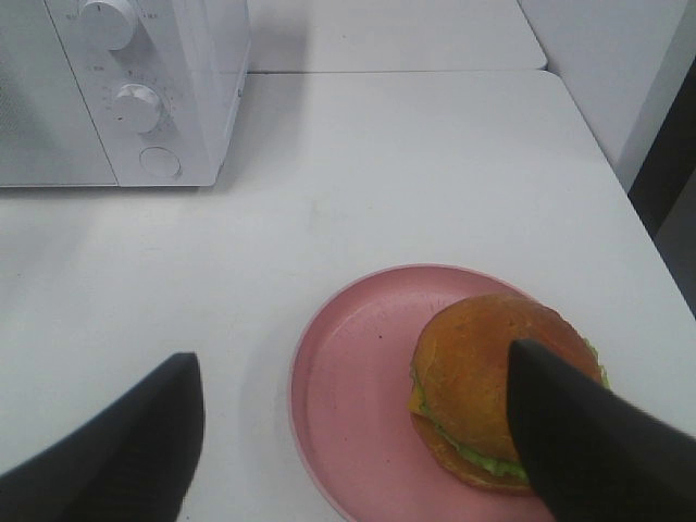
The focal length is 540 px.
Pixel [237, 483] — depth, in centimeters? It's 34.8 centimeters away.
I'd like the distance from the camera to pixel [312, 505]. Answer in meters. 0.339 meters.
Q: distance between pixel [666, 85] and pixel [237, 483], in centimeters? Just about 48.5 centimeters.
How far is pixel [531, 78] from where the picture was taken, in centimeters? Roughly 70.5 centimeters from the viewpoint.
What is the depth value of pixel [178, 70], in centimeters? It's roughly 43.9 centimeters from the lens.
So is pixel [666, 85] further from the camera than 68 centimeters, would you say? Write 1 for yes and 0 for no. 0
